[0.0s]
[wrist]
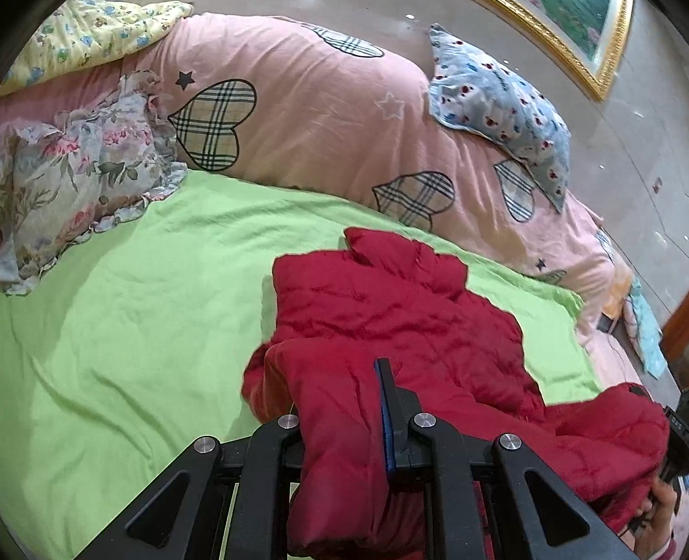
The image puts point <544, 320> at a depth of 63.9cm.
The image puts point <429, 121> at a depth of 49.8cm.
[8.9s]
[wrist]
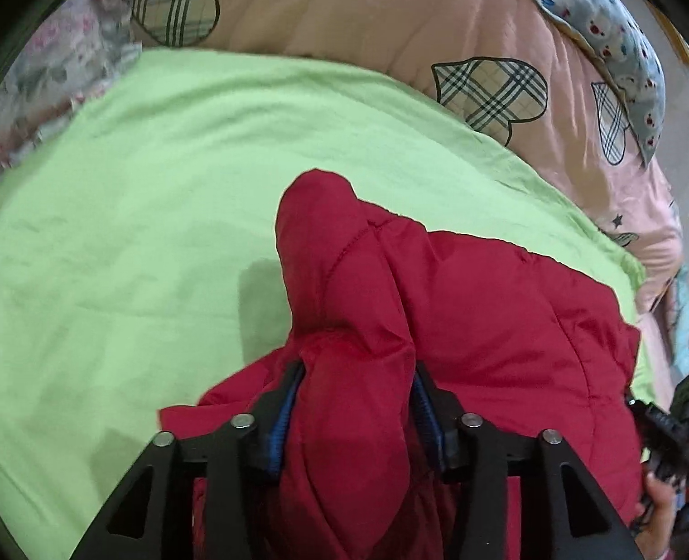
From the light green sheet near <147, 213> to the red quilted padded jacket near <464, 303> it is 21.9cm.
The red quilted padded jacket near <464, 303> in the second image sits 13.2cm from the camera.
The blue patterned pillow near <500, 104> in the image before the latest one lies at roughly 49.3cm from the camera.
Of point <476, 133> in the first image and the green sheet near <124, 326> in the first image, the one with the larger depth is point <476, 133> in the first image.
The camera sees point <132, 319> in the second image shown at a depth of 13.6cm.
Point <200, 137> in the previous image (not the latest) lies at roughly 45.9cm from the camera.
